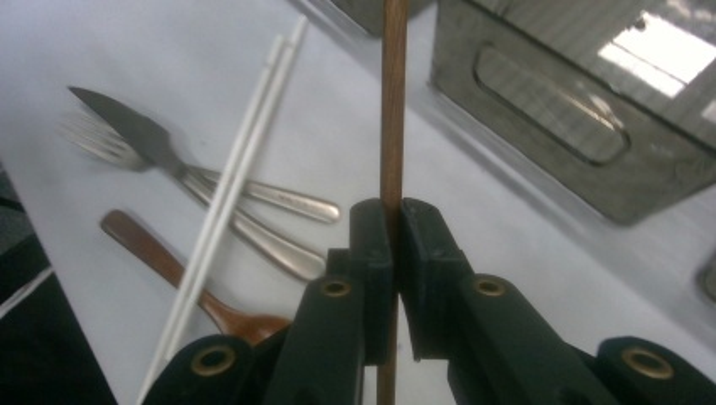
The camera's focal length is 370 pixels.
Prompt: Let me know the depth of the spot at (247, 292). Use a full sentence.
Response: From where the picture was taken, the spot at (247, 292) is about 208 millimetres away.

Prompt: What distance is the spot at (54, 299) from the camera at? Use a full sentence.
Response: The camera is separated from the spot at (54, 299) by 281 millimetres.

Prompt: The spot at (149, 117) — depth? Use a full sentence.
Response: Judging by eye, the spot at (149, 117) is 261 millimetres from the camera.

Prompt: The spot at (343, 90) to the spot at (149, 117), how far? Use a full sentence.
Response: As the crow flies, the spot at (343, 90) to the spot at (149, 117) is 140 millimetres.

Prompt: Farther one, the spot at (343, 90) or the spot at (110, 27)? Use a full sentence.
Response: As for the spot at (343, 90) and the spot at (110, 27), the farther away is the spot at (110, 27).

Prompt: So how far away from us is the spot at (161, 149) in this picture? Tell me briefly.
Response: The depth at the spot at (161, 149) is 240 millimetres.

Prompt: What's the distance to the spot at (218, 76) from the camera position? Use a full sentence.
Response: Looking through the camera, the spot at (218, 76) is about 268 millimetres away.

